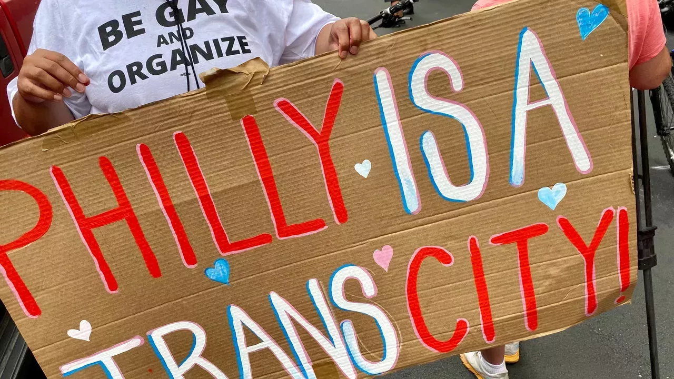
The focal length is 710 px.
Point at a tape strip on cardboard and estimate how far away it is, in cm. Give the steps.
Position in the image: (236, 86)
Opposite edges: (209, 98), (268, 71)
Size in the image = √((268 - 209)² + (98 - 71)²) = 65 px
Real size ≈ 9.3 cm
Distance = focal length × real size / size in the image = 710 × 9.3 / 65 = 101.6 cm
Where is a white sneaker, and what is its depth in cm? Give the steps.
Position in the image: (483, 367)
Opposite edges: (460, 356), (507, 378)
Size in the image = √((507 - 460)² + (378 - 356)²) = 52 px
Real size ≈ 12.1 cm
Distance = focal length × real size / size in the image = 710 × 12.1 / 52 = 165.2 cm
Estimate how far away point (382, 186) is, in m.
1.06
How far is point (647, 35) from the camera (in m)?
1.09
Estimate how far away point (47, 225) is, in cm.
103.8
